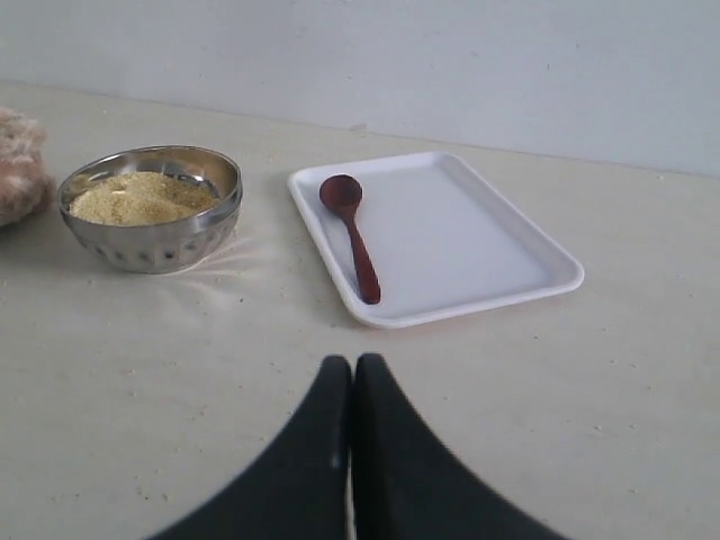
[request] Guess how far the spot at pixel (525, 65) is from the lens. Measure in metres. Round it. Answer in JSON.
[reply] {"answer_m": 0.60}
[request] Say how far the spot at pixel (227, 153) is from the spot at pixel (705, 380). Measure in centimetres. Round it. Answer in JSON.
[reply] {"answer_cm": 51}
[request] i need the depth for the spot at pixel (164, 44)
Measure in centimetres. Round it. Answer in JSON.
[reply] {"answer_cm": 72}
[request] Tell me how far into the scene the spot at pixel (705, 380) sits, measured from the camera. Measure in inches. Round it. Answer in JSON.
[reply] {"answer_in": 14}
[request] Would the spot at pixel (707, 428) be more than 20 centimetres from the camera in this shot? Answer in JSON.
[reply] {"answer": true}
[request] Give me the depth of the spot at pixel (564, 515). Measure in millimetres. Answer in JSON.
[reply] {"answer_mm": 286}
